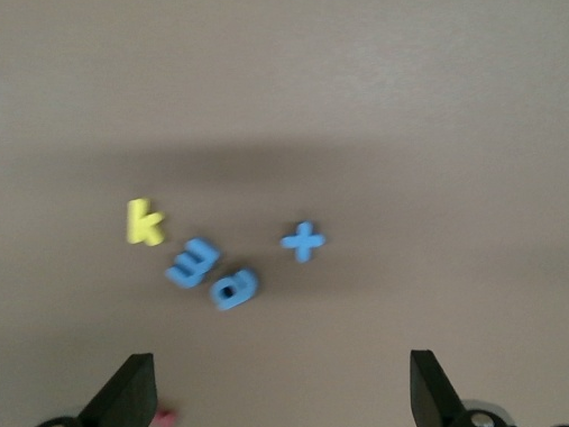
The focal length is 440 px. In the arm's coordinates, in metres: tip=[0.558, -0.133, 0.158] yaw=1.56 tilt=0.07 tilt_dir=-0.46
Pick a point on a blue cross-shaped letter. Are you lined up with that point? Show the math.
Blue cross-shaped letter: pixel (304, 239)
Where the gripper would land: (301, 245)
Offset right in the image: about 0.003 m
Offset up in the image: about 0.004 m
Image right, in the arm's axes = (cos(yaw), sin(yaw)) = (cos(1.56), sin(1.56)) = (0.011, 1.000)
Image up, in the arm's axes = (-sin(yaw), cos(yaw)) = (-1.000, 0.011)
Move = offset right * image right + offset up * image up = 0.003 * (0.011, 1.000) + 0.004 * (-1.000, 0.011) = (-0.004, 0.003) m
Target = tip + move = (0.558, -0.133) + (-0.004, 0.003) = (0.554, -0.130) m
Length of the move = sqrt((-0.004)^2 + 0.003^2) = 0.005 m
Lined up (within 0.02 m)? 0.005 < 0.02, so yes
